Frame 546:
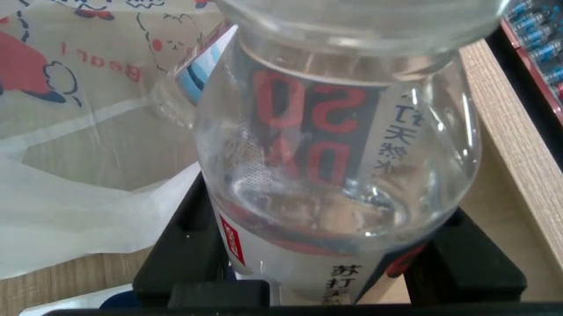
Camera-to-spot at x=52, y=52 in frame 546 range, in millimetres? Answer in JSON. {"result_mm": 225}
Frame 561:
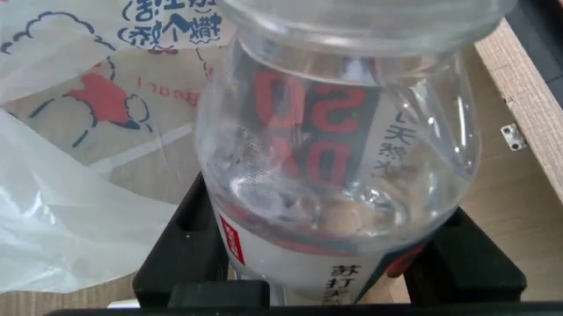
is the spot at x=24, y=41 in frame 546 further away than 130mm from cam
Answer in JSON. {"result": true}
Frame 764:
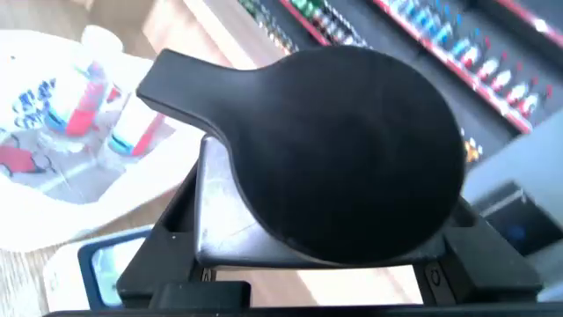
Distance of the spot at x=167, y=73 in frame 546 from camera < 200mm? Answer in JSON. {"result": false}
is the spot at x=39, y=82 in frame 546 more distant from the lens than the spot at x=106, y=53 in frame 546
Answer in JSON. {"result": false}
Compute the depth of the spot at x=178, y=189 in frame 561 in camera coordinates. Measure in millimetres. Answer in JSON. {"result_mm": 267}
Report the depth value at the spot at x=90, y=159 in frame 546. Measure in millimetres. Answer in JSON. {"result_mm": 218}
